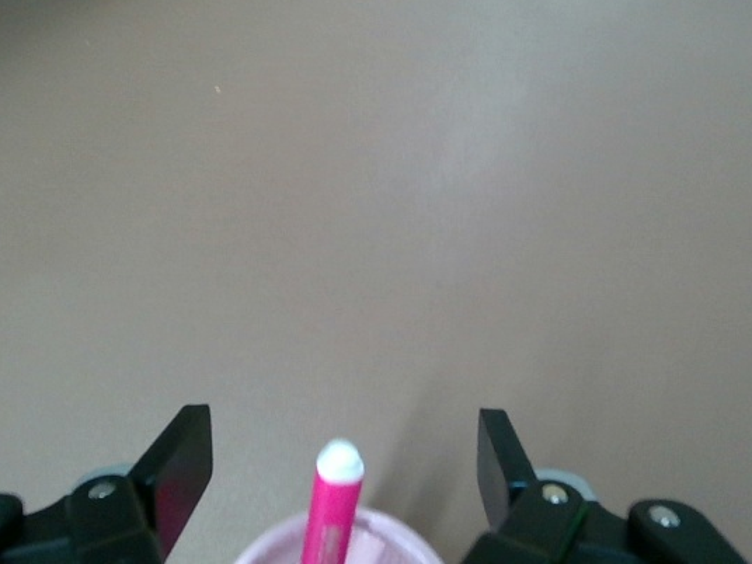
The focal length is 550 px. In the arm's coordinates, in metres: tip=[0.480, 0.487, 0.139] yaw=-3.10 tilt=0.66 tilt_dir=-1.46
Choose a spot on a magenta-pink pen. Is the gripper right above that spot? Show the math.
Magenta-pink pen: pixel (334, 490)
Where the gripper would land: (360, 449)
Error right in the image ≈ -0.007 m
Error up in the image ≈ -0.015 m
Image right, in the arm's axes = (cos(yaw), sin(yaw)) = (cos(-3.10), sin(-3.10)) = (-0.999, -0.042)
Image up, in the arm's axes = (-sin(yaw), cos(yaw)) = (0.042, -0.999)
Move = error right * image right + error up * image up = -0.007 * (-0.999, -0.042) + (-0.015) * (0.042, -0.999) = (0.006, 0.015) m
Target = tip + move = (0.480, 0.487) + (0.006, 0.015) = (0.486, 0.502) m
Length of the move = sqrt(0.006^2 + 0.015^2) = 0.016 m
Lined up (within 0.02 m)? 0.016 < 0.02, so yes
